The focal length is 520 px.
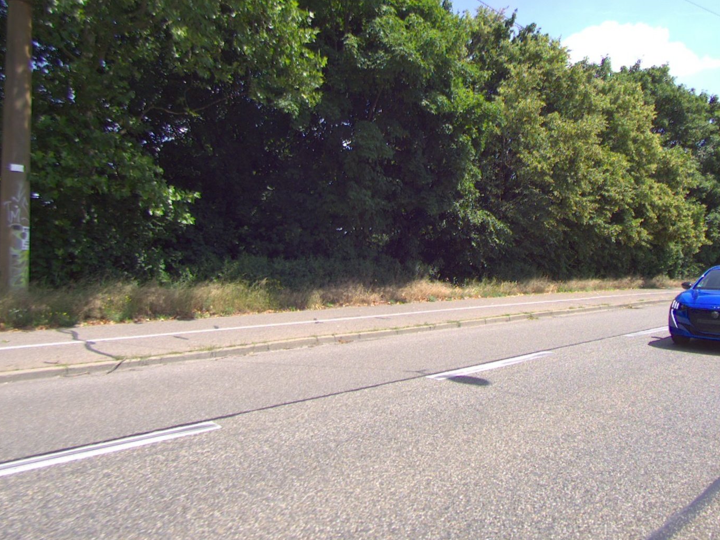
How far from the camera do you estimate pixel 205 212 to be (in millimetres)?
15732

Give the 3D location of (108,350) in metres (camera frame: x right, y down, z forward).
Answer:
(-3.76, 1.15, 7.82)

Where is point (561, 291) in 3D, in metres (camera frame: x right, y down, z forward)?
(8.00, 0.80, 20.75)

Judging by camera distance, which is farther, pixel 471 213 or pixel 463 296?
pixel 471 213

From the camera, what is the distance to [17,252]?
11.6 m

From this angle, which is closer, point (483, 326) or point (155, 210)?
point (483, 326)

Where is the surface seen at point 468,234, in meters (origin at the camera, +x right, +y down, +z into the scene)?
(3.84, -1.21, 18.44)

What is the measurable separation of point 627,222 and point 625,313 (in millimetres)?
10788

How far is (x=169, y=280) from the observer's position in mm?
13417

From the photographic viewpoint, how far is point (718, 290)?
9.11m

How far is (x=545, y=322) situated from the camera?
12498 millimetres

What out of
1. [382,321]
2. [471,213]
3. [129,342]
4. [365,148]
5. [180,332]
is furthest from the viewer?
[471,213]

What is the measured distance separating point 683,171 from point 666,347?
22.8 metres

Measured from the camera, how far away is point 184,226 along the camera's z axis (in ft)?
47.0

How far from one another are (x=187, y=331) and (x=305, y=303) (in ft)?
14.3

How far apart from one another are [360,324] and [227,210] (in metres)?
7.52

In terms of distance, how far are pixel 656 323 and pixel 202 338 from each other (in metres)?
10.3

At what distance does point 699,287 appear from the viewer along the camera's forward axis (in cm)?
968

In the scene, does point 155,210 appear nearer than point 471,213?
Yes

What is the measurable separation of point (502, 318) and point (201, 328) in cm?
730

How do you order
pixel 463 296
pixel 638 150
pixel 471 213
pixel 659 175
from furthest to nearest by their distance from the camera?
pixel 659 175
pixel 638 150
pixel 471 213
pixel 463 296

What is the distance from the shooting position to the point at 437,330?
36.8 ft

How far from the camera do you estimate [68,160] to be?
10236 mm
